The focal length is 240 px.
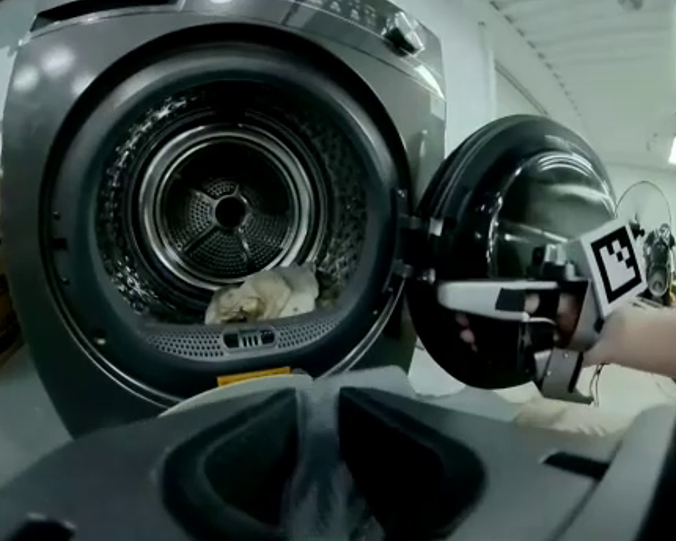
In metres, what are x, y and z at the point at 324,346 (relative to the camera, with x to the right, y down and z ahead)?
(-0.019, 0.114, 0.342)

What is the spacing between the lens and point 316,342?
13.36 inches

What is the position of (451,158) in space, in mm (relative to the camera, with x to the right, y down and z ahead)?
(157, -153, 295)

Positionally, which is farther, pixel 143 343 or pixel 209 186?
pixel 209 186

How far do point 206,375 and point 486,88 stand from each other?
2.59m

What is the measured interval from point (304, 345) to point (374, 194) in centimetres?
23.8

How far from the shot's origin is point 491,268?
0.28 meters

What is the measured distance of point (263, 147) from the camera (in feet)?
2.06

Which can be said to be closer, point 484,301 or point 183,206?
point 484,301

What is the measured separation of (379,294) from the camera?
362 millimetres

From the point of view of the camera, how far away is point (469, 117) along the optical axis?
1534 mm

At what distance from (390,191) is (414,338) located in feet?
0.91

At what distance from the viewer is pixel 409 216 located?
1.068ft

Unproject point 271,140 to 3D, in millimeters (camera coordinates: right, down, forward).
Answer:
(-190, -383, 627)

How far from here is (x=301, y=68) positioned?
0.23 metres

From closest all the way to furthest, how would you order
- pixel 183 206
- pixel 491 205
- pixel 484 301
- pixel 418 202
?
pixel 484 301 < pixel 491 205 < pixel 418 202 < pixel 183 206

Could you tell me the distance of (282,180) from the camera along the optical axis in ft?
2.29

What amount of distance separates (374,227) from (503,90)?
112.35 inches

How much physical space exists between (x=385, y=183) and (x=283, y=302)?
1.188 feet

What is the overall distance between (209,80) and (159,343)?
317mm

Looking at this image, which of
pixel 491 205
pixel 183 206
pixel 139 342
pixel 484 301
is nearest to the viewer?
pixel 484 301

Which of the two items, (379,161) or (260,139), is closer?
(379,161)

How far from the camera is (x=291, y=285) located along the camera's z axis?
22.96 inches
